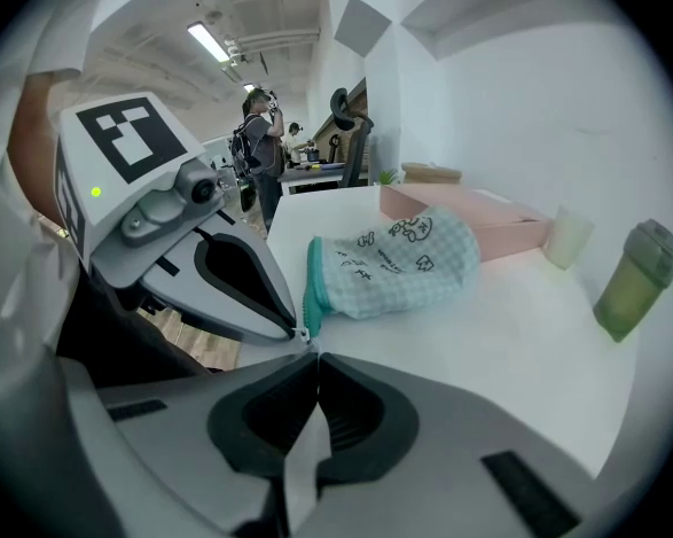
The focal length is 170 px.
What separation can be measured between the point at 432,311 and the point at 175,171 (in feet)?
0.759

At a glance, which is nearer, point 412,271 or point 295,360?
point 295,360

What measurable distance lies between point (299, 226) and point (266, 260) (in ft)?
0.706

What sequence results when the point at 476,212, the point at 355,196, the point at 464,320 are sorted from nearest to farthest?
the point at 464,320, the point at 476,212, the point at 355,196

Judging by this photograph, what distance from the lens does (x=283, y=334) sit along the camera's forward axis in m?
0.112

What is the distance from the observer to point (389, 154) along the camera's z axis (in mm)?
715

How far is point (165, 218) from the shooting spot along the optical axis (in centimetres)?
7.2

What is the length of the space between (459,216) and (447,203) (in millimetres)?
56

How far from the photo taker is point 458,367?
0.361 feet

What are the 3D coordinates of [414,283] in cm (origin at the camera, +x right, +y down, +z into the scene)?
(7.3, 1.4, 15.5)

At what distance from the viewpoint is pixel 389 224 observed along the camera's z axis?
194 millimetres

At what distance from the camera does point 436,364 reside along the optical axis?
0.115 meters

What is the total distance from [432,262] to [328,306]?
113 mm

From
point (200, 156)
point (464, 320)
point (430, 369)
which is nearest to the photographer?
point (200, 156)

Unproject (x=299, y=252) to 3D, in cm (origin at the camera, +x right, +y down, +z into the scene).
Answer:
(-5.4, -2.4, 25.1)

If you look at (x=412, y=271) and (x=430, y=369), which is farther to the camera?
(x=412, y=271)

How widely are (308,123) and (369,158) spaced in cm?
366.5

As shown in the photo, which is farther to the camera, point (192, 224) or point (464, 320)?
point (464, 320)

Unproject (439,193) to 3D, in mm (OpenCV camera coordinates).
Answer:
(196, -142, 289)

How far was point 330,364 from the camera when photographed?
94 mm

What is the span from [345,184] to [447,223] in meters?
0.722

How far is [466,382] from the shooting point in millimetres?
99

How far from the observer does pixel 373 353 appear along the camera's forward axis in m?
0.127
